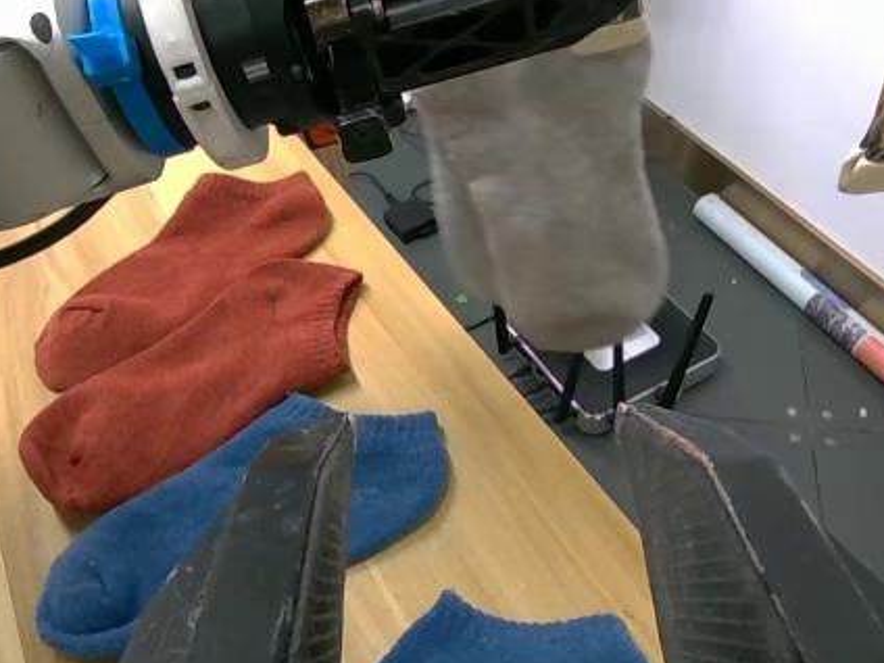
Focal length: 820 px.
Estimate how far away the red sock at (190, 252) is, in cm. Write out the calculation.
Actual size ≈ 17.2 cm
Edge pixels: (36, 345), (310, 181)
Size in the image = √((310 - 36)² + (345 - 181)²) = 319 px
Depth = focal length · actual size / size in the image = 820 · 17.2 / 319 = 44.2 cm
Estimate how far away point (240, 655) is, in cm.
6.0
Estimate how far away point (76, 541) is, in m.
0.320
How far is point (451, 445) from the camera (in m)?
0.352
